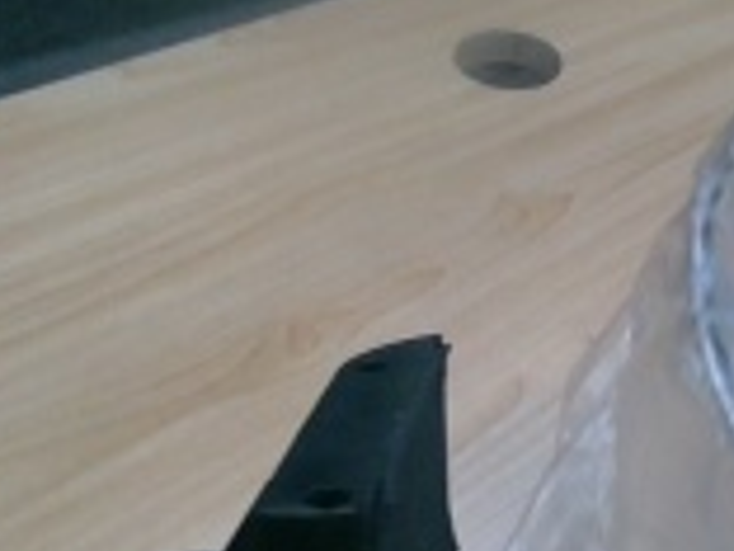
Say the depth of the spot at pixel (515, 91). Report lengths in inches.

18.0 inches

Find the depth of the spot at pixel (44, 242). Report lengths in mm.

386 millimeters

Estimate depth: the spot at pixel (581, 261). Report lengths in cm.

37.6 centimeters

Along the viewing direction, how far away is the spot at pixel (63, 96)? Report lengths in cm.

45.1 centimeters

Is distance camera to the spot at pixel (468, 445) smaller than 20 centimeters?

no

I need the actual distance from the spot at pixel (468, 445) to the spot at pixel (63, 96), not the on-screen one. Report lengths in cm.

23.7 centimeters

